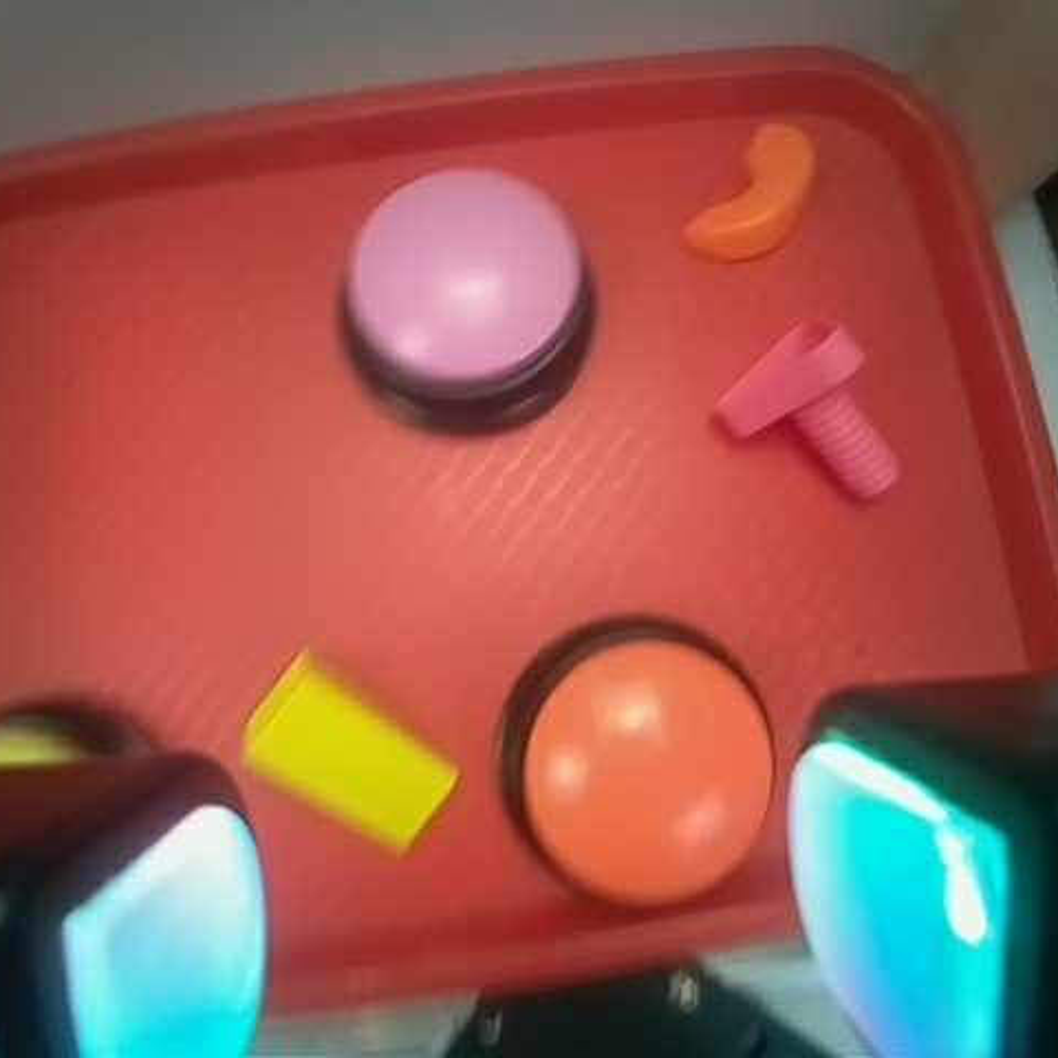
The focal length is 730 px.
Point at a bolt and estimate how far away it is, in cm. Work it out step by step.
Position in the image: (814, 402)
Edge pixels: (763, 355), (891, 483)
Span in the image = sqrt((891 - 763)^2 + (483 - 355)^2) = 181 px
Actual span: about 6.2 cm
Depth = focal length * actual span / span in the image = 730 * 6.2 / 181 = 25.0 cm
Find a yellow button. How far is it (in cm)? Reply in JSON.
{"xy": [7, 739], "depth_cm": 20.6}
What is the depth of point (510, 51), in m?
0.251
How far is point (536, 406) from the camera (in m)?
0.248
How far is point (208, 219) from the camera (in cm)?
25.9
